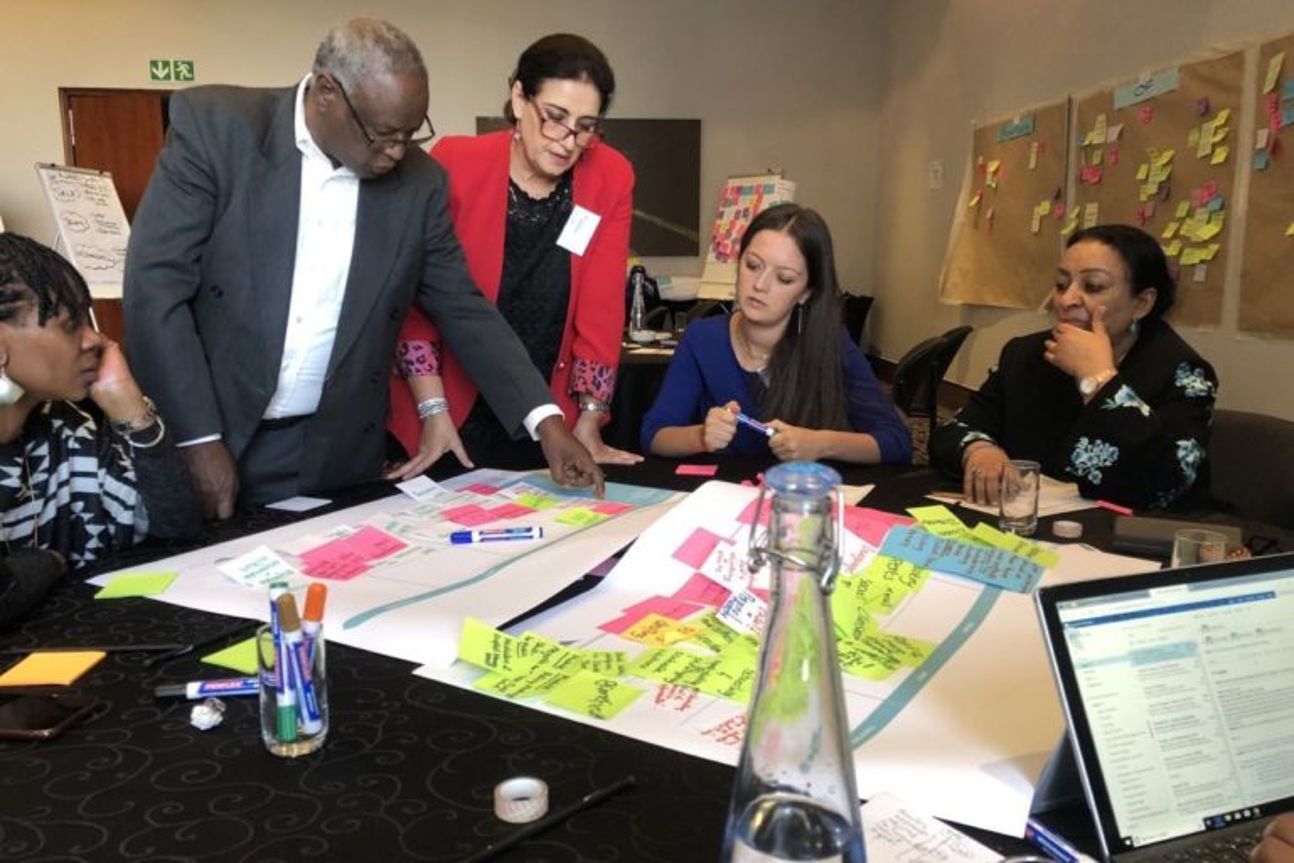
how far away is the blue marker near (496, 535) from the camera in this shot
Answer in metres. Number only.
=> 1.82
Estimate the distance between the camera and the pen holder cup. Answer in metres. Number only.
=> 1.26
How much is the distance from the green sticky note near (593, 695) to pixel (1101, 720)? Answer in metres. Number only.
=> 0.50
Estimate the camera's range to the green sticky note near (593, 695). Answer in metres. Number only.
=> 1.37
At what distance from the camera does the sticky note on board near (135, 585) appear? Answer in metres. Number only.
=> 1.64
